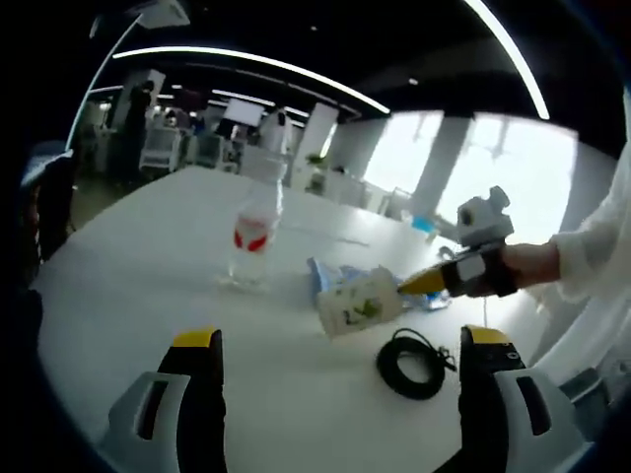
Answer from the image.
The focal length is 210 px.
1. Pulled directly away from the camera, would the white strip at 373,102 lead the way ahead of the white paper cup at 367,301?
yes
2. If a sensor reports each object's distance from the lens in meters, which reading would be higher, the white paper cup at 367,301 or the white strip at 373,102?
the white strip
